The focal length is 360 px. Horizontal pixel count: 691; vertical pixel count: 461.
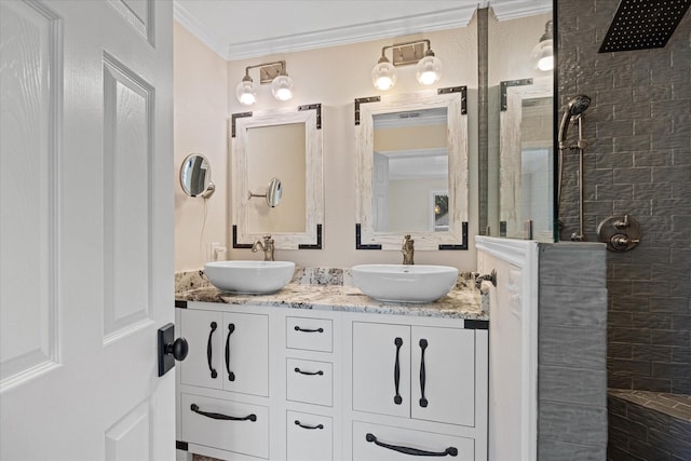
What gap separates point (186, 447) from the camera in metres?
1.85

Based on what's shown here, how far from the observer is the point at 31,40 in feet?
1.57

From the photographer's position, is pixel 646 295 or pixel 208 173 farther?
pixel 208 173

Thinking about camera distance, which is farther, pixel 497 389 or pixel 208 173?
pixel 208 173

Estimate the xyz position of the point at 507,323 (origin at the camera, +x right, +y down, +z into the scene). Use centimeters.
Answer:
(49, 28, 109)

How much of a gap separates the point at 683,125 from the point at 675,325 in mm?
922

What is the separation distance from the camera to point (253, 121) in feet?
7.88

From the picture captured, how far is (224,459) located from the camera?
180 centimetres

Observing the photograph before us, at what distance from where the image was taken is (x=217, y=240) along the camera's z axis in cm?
234

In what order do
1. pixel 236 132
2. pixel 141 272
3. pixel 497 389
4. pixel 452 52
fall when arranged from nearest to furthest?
pixel 141 272
pixel 497 389
pixel 452 52
pixel 236 132

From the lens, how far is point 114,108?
649 mm

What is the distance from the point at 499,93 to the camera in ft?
4.45

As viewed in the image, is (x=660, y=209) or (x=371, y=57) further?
(x=371, y=57)

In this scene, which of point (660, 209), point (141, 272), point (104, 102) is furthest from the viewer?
point (660, 209)

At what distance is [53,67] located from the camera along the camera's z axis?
51cm

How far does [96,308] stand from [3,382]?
17cm

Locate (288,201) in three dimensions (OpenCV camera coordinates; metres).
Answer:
(-0.37, -0.19, 2.34)

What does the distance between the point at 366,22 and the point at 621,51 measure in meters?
1.31

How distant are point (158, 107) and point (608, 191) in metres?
1.94

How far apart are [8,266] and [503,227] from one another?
4.22ft

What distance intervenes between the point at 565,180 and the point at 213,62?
85.5 inches

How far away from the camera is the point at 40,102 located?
0.49 m

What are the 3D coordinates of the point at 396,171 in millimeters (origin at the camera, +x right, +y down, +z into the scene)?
(303, -351, 2129)
